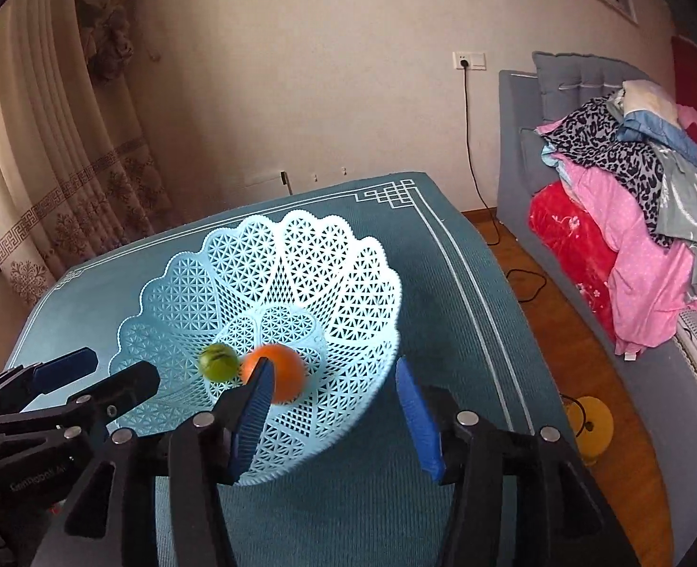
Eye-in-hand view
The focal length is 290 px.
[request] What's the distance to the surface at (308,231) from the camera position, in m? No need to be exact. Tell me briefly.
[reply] The depth is 0.24 m.
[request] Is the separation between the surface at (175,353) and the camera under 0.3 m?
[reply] yes
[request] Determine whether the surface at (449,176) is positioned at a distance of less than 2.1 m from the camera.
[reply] yes
